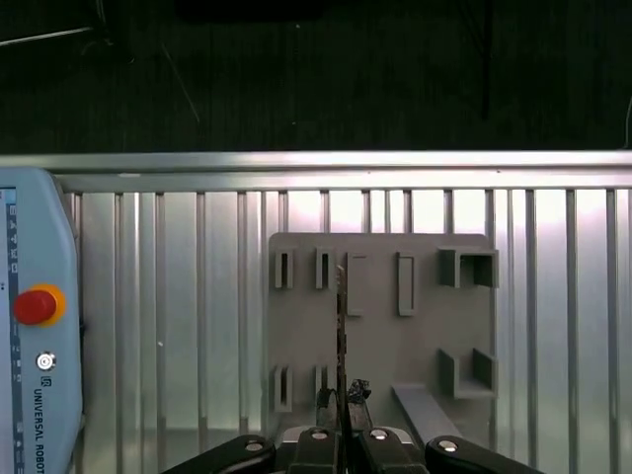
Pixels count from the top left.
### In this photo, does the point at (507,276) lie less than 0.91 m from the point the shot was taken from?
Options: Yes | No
Yes

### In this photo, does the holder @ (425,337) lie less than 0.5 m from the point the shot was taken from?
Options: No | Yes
Yes

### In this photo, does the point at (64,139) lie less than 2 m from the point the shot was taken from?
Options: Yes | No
Yes

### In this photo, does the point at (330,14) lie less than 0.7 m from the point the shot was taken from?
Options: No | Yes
No

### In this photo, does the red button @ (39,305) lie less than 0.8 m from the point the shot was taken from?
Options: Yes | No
Yes

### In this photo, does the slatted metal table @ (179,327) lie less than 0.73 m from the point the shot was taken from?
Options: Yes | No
Yes

